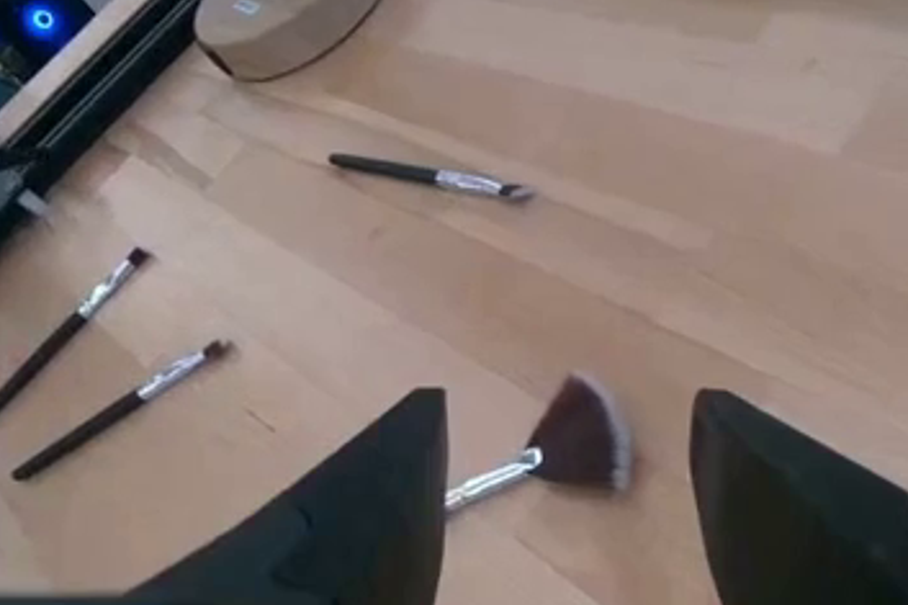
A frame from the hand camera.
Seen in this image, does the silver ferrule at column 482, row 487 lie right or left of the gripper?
left
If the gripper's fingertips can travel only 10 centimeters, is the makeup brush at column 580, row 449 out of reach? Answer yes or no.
yes
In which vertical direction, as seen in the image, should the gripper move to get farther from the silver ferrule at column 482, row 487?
up
